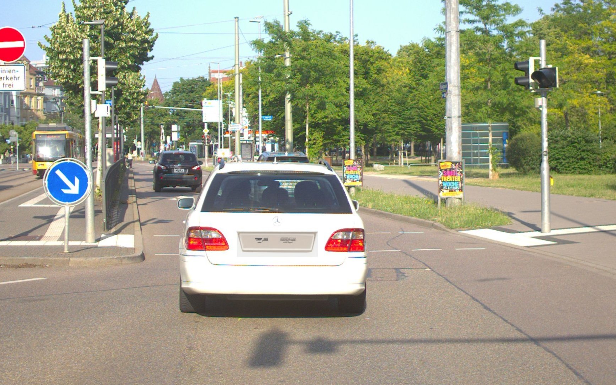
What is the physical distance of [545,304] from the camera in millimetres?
12318

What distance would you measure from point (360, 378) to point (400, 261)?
8.90 meters

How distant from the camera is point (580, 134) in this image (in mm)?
55698

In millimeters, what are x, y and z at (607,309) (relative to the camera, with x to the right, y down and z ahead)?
(2889, 1125, 11777)

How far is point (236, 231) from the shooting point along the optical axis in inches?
412

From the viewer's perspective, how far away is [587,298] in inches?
502

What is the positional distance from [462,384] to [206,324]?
11.0 feet

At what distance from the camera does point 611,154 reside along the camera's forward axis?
55368 millimetres

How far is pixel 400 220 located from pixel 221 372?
18.0 m

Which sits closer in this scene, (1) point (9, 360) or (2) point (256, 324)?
(1) point (9, 360)

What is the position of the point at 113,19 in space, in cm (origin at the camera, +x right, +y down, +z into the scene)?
(-485, -429, 3045)

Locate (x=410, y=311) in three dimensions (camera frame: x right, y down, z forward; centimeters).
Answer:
(100, 115, 1194)

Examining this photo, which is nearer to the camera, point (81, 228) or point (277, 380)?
point (277, 380)

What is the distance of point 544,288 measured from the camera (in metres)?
13.7

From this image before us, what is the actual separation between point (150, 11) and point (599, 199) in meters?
13.2

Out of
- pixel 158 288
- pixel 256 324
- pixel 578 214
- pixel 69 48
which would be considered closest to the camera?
pixel 256 324

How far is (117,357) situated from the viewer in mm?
9109

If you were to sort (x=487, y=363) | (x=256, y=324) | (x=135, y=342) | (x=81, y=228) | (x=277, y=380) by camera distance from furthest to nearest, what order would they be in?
(x=81, y=228), (x=256, y=324), (x=135, y=342), (x=487, y=363), (x=277, y=380)

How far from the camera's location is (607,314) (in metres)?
11.5

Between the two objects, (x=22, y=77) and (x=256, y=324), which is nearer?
(x=256, y=324)

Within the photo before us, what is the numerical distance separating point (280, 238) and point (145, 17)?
79.2 feet

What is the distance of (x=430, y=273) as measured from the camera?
1541 centimetres

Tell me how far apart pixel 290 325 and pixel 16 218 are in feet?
49.6
